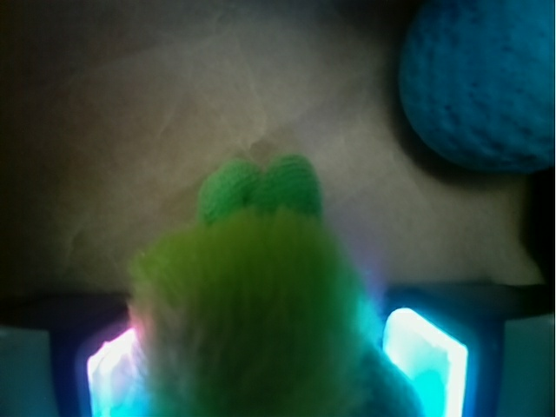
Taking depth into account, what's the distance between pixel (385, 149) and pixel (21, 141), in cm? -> 7.8 cm
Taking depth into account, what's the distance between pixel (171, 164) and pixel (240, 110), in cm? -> 1.8 cm
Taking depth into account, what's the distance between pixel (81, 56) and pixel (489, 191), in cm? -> 9.4 cm
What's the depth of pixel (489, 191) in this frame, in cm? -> 6.2 cm
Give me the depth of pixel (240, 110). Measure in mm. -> 61 mm
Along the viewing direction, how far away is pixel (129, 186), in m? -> 0.059 m
